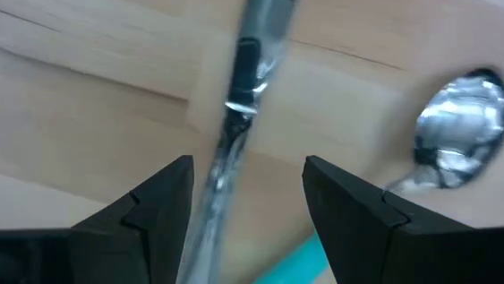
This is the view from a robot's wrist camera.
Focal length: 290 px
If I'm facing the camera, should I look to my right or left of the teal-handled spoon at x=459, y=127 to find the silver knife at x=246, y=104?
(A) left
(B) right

(B)

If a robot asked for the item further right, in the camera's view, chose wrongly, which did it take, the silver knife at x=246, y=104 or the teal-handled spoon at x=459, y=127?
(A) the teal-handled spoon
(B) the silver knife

(B)

